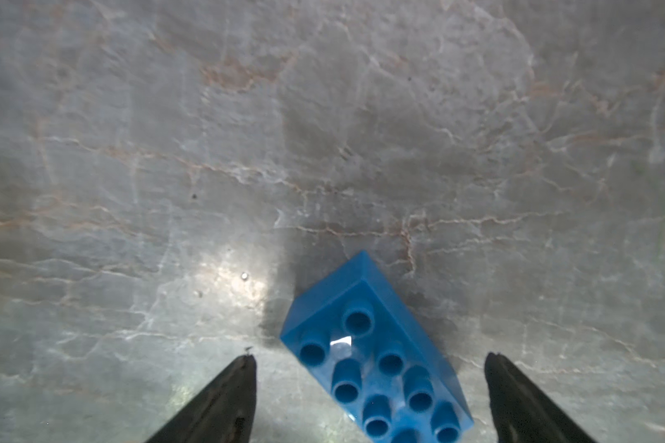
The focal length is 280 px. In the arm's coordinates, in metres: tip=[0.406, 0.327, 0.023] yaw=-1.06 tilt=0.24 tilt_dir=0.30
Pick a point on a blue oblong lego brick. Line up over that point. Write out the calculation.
Blue oblong lego brick: at (376, 367)
Going straight down, the gripper lands at: (373, 370)
Offset right in the image ~ 0.001 m
Offset up in the image ~ 0.010 m
Image right, in the arm's axes = (cos(yaw), sin(yaw)) = (cos(-1.06), sin(-1.06)) = (0.489, -0.872)
Image up, in the arm's axes = (-sin(yaw), cos(yaw)) = (0.872, 0.489)
Move = offset right * image right + offset up * image up = 0.001 * (0.489, -0.872) + 0.010 * (0.872, 0.489) = (0.009, 0.004) m
New position = tip + move = (0.406, 0.327) + (0.009, 0.004) = (0.415, 0.331) m
Distance to move = sqrt(0.009**2 + 0.004**2) = 0.010 m
Lined up to begin with (within 0.02 m)? 0.010 < 0.02, so yes
